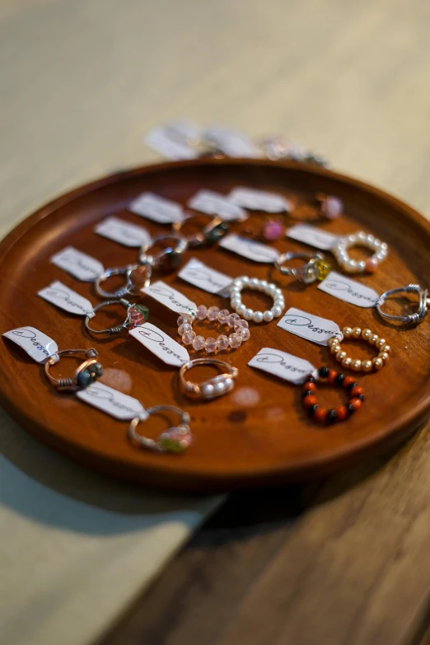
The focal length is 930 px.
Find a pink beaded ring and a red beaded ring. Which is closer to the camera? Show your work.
Pink beaded ring: pixel (211, 341), depth ≈ 34.6 cm
Red beaded ring: pixel (342, 408), depth ≈ 31.4 cm
Depths: 31.4 < 34.6
Closer to the camera: red beaded ring
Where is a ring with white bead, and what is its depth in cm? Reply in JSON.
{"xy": [259, 287], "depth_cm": 37.5}
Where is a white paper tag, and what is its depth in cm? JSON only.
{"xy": [112, 402], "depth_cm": 32.4}
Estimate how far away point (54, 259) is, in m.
0.389
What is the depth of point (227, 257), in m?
0.394
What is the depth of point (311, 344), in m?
0.347
